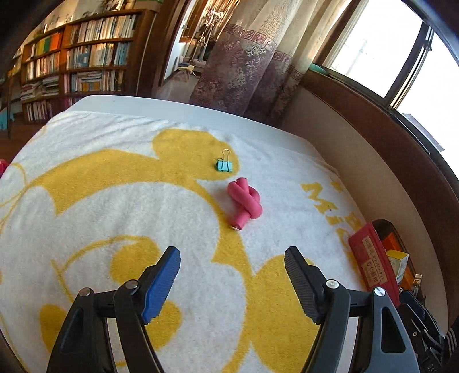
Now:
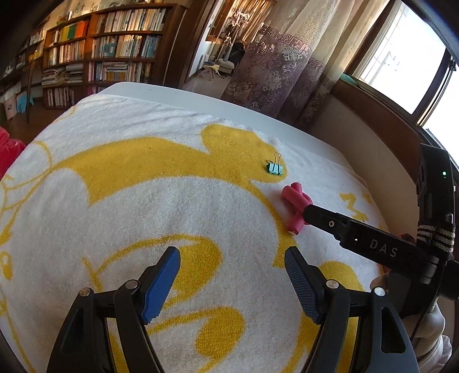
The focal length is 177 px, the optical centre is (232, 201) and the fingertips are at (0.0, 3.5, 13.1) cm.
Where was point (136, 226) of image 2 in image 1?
[89, 231]
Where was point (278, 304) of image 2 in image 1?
[217, 299]
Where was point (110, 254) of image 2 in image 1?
[71, 255]
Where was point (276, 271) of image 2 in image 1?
[216, 266]
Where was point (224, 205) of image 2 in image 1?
[166, 206]
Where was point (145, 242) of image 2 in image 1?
[96, 244]
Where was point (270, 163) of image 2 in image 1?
[219, 161]
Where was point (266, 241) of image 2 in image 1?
[206, 237]
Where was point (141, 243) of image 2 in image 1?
[93, 245]
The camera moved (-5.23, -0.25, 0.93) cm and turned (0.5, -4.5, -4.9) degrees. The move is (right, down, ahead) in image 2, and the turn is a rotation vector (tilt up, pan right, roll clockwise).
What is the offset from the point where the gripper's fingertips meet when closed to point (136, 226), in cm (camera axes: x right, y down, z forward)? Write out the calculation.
In image 1: (89, 231)
Lens distortion: too large to triangulate
Depth by eye ~ 13.8 cm
Right of the camera ~ -8.4 cm
Down from the camera ~ 2.2 cm
From the fingertips = (right, down, depth) - fingertips = (-8.4, 2.2, 13.8) - (0.0, 3.5, 13.1) = (-8.4, -1.3, 0.7) cm
Between the fingers? no
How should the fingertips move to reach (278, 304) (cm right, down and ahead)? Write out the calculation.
In image 1: (217, 299)
Lens distortion: too large to triangulate
Depth by eye ~ 13.8 cm
Right of the camera ~ 4.2 cm
Down from the camera ~ 9.4 cm
From the fingertips = (right, down, depth) - fingertips = (4.2, 9.4, 13.8) - (0.0, 3.5, 13.1) = (4.2, 5.9, 0.7) cm
Between the fingers? no
